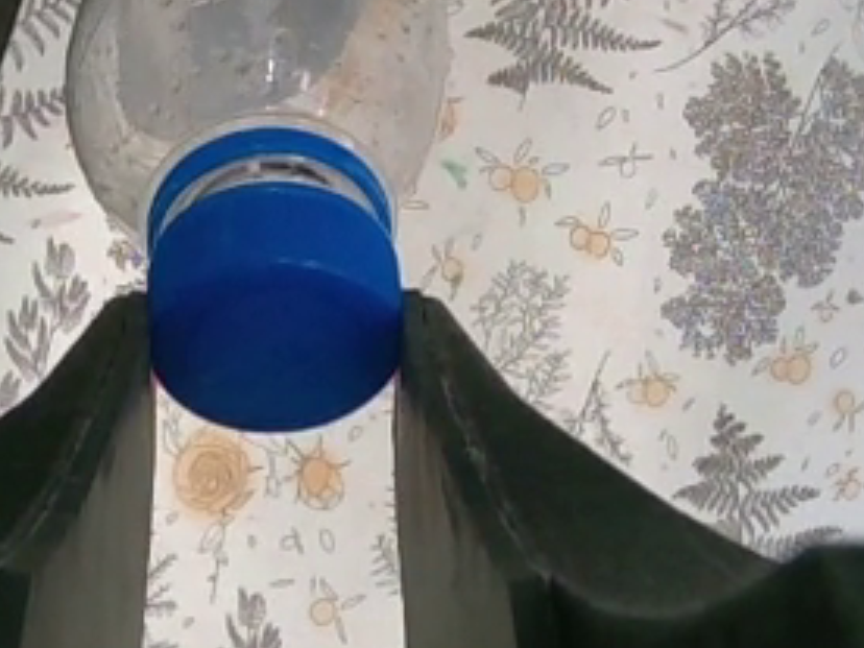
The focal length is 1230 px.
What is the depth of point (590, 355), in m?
0.465
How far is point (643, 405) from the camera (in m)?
0.468
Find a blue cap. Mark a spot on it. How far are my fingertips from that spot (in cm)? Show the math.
Where the fingertips would meet: at (280, 316), depth ≈ 14.9 cm
Blue cap: at (273, 277), depth ≈ 13.3 cm
Ahead = object depth - fingertip depth = 13.3 - 14.9 = -1.6 cm
Right of the fingertips ≈ -0.1 cm
Down from the fingertips ≈ -0.6 cm
Straight-line distance = sqrt(ahead^2 + right^2 + down^2) = sqrt((-1.6)^2 + (-0.1)^2 + (-0.6)^2) = 1.7 cm
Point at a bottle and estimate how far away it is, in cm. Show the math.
Location: (261, 48)
Opposite edges: (69, 50), (440, 111)
Apparent size = sqrt((440 - 69)^2 + (111 - 50)^2) = 376 px
Actual size ≈ 6.0 cm
Depth = focal length * actual size / apparent size = 1230 * 6.0 / 376 = 19.6 cm
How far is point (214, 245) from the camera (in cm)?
13.6
